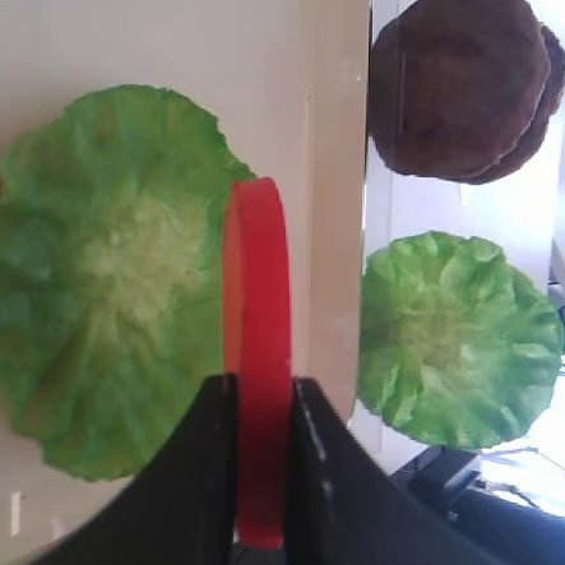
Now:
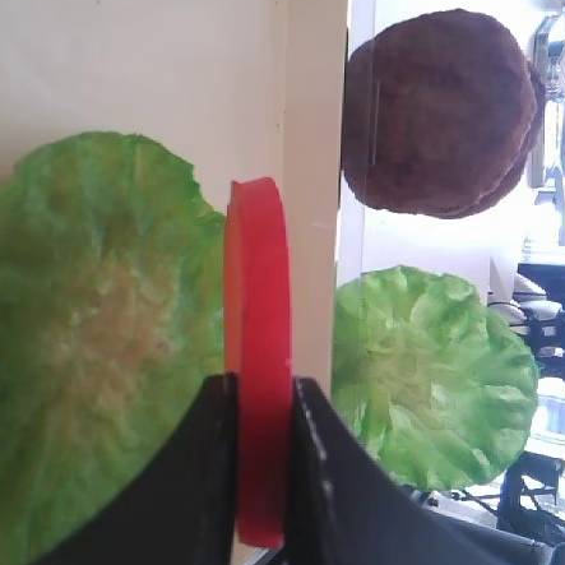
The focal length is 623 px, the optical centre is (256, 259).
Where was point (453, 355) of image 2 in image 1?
[481, 315]
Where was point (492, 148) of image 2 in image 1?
[509, 110]
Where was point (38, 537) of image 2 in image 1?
[83, 416]
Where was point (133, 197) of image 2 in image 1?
[164, 142]
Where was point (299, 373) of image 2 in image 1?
[329, 327]
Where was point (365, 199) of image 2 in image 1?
[394, 166]
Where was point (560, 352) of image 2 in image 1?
out of view
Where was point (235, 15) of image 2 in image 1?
out of view
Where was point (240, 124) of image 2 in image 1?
[269, 93]
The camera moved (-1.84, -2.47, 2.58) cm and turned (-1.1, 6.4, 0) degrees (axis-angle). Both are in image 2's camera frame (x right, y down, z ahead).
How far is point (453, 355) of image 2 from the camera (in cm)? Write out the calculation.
Match in image 1: (481, 315)
Lens distortion: small
With the camera's turn undone = (481, 315) rotated by (1.1, -6.4, 0) degrees = (405, 301)
Disparity in y = 301 - 355 = -54 px
Pixels from centre = 301 - 259 = 42 px
Depth = (focal length * move down - pixels from centre * move ahead) / disparity = (623 * (-2.47) - 42 * 2.58) / (-54) = (-1538.81 - 108.36) / (-54) = -1647.17 / (-54) = 30.5 cm
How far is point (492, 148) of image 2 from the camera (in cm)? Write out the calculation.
Match in image 1: (509, 110)
Lens distortion: small
With the camera's turn undone = (509, 110) rotated by (1.1, -6.4, 0) degrees = (432, 103)
Disparity in x = 432 - 492 = -60 px
Pixels from centre = 432 - 256 = 176 px
Depth = (focal length * move right - pixels from centre * move ahead) / disparity = (623 * (-1.84) - 176 * 2.58) / (-60) = (-1146.32 - 454.08) / (-60) = -1600.4 / (-60) = 26.7 cm
